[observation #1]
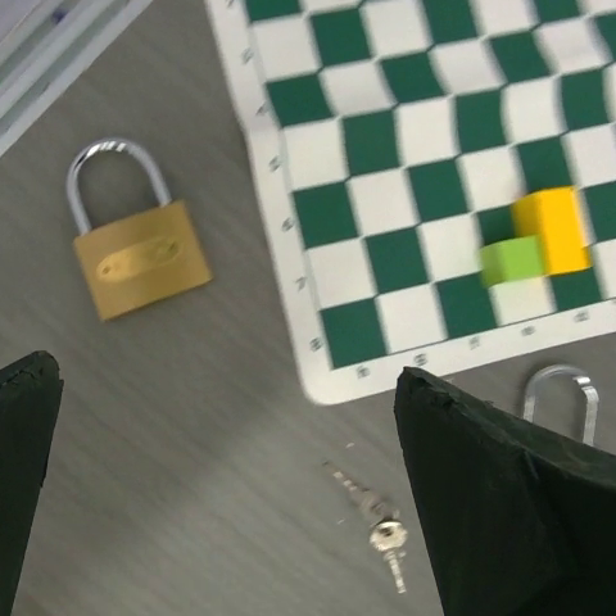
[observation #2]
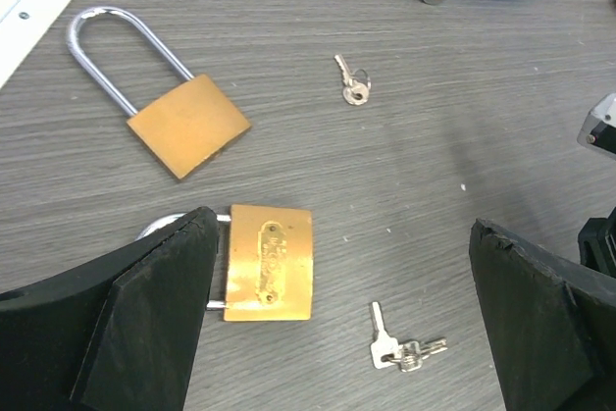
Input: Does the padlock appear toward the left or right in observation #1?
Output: left
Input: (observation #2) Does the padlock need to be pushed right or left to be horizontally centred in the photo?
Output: right
